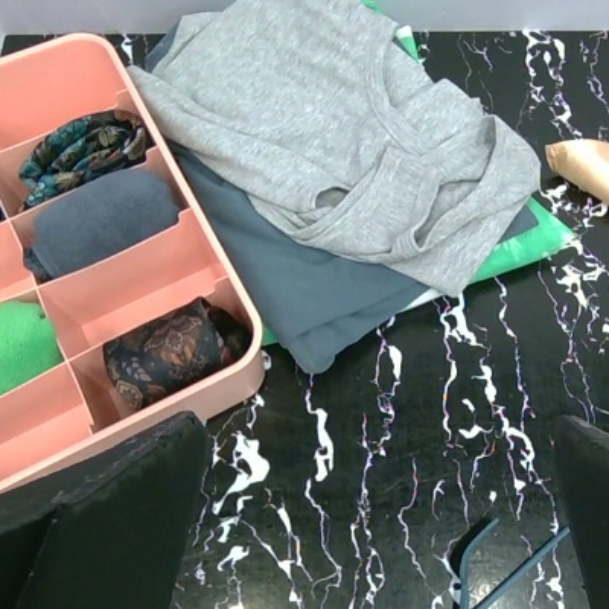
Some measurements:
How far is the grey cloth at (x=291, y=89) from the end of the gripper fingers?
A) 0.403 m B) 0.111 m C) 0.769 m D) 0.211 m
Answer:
A
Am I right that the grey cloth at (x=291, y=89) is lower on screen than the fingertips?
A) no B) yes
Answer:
A
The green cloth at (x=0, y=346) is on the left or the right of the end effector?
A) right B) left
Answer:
B
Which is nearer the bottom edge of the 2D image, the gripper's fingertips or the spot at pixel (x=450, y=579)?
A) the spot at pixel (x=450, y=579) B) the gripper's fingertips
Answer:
A
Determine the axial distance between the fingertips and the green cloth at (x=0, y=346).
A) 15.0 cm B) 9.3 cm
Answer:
A
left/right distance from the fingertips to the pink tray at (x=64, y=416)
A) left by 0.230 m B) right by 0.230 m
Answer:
A
